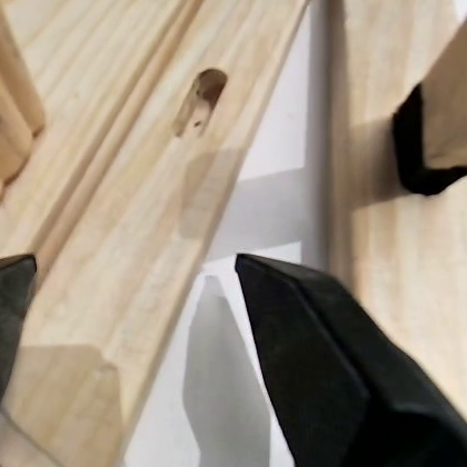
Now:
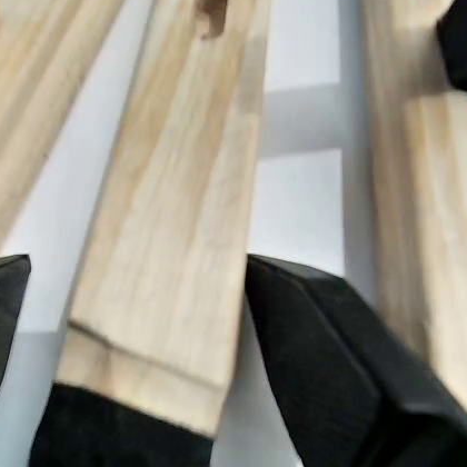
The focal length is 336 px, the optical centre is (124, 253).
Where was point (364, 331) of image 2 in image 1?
on the gripper
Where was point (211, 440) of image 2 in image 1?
out of view
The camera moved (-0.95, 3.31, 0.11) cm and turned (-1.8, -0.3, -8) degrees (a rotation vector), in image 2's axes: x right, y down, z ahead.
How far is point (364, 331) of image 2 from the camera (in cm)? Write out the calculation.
Match in image 1: it moves with the camera, so can't triangulate
Depth by eye: about 5.7 cm
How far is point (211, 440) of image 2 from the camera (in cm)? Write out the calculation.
Match in image 1: out of view, so can't triangulate
Depth by eye: about 7.4 cm
